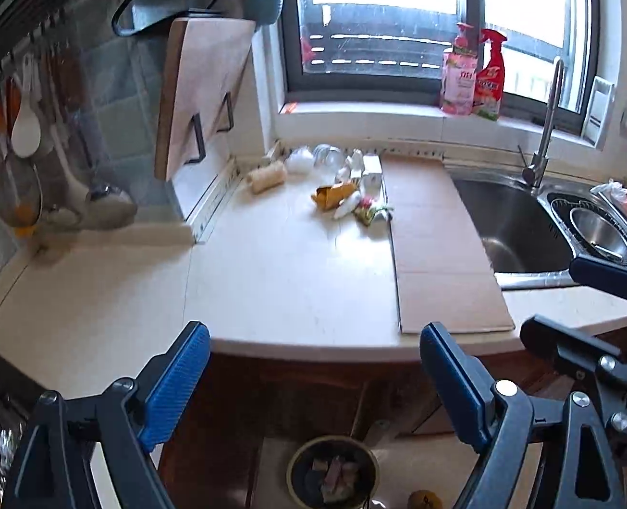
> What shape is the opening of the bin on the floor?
The opening of the bin is round.
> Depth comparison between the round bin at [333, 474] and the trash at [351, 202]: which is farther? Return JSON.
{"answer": "round bin"}
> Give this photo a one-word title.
Kitchen
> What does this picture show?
Robot grippers reach toward a pale kitchen counter with a small pile of litter on it, beside a sink under a window and above a bin on the floor.
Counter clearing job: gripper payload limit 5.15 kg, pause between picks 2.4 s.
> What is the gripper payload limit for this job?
5.15 kg
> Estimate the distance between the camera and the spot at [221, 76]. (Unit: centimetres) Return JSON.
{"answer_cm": 40.5}
